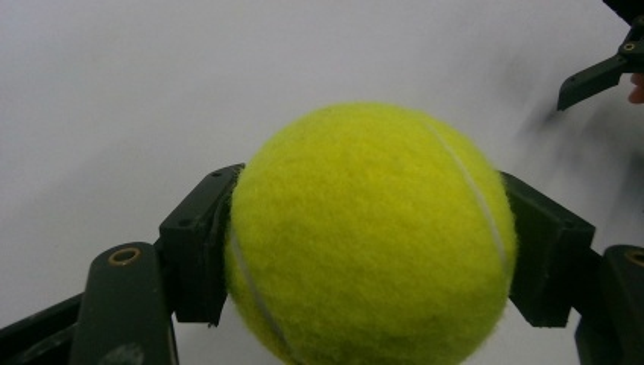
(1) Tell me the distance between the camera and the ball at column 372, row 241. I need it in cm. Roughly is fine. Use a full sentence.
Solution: The ball at column 372, row 241 lies at roughly 5 cm from the camera.
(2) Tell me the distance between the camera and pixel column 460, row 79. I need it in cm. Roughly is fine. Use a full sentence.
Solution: Pixel column 460, row 79 lies at roughly 25 cm from the camera.
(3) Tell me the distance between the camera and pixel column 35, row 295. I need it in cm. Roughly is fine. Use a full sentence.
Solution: Pixel column 35, row 295 lies at roughly 14 cm from the camera.
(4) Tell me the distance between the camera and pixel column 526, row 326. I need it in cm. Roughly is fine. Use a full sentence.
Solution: Pixel column 526, row 326 lies at roughly 20 cm from the camera.
